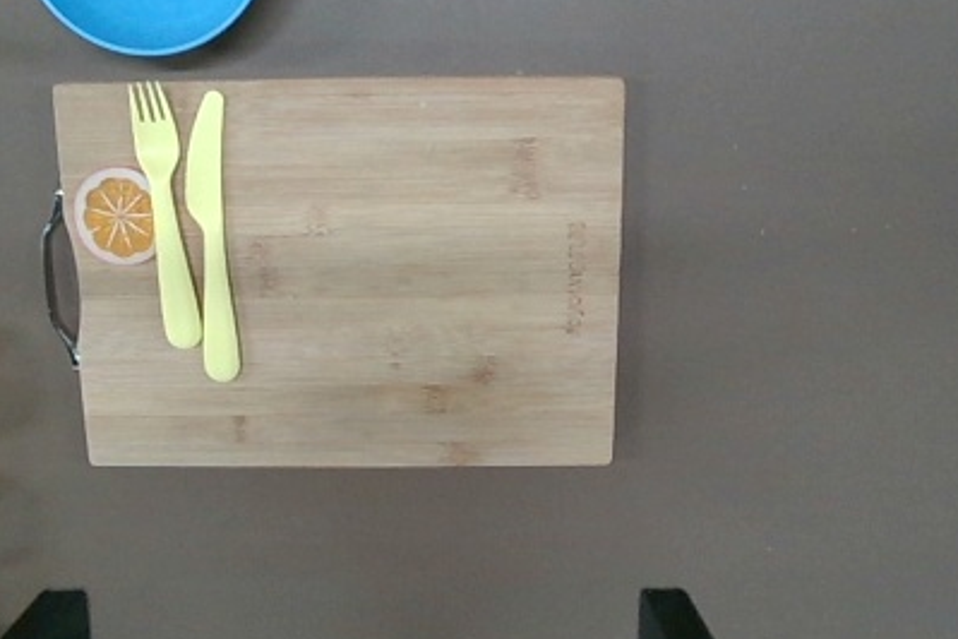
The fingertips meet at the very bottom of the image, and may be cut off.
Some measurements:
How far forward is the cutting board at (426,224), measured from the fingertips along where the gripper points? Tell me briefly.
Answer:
Around 15.4 inches forward.
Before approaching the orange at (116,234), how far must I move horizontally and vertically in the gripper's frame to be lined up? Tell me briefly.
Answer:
You'd move 6.8 inches left and 1.7 inches up.
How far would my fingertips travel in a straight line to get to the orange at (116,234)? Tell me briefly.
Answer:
That's about 16.8 inches.
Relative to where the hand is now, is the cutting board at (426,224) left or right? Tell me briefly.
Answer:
Right.
